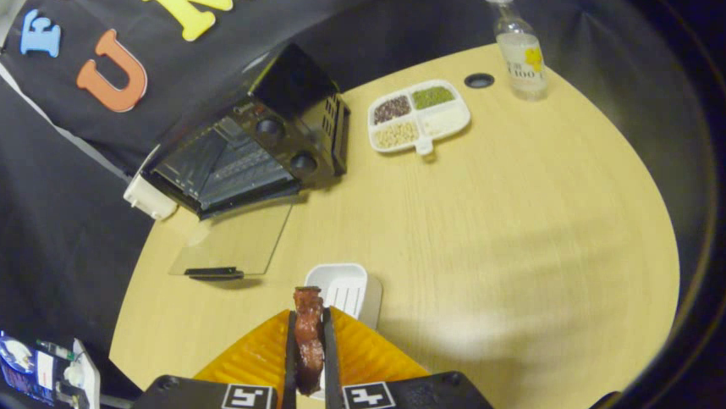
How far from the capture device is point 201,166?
52.1 centimetres

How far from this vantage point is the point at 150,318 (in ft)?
1.34

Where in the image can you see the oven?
(253, 145)

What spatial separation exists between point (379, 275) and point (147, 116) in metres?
0.88

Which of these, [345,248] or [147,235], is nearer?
[345,248]

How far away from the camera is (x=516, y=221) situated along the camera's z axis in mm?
255

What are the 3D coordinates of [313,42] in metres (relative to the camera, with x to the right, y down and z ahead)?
(-0.097, -0.445, 0.535)

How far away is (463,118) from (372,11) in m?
0.40

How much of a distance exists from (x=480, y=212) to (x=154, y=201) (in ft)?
2.57

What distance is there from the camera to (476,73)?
0.43 m

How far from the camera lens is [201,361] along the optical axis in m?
0.29

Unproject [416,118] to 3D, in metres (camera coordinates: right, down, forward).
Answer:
(0.087, -0.150, 0.394)

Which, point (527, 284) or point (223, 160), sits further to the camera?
point (223, 160)

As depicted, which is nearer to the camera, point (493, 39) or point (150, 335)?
point (150, 335)

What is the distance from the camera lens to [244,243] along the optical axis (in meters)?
0.43

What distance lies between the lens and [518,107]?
0.34 m

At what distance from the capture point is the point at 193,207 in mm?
480

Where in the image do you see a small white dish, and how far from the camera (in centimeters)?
(344, 288), 26.9 centimeters

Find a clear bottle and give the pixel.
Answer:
[518, 47]
